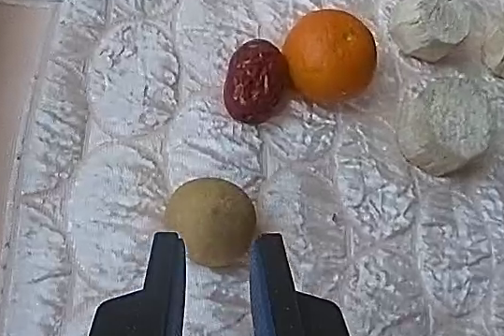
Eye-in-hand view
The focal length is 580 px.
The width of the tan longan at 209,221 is 2.6 cm.
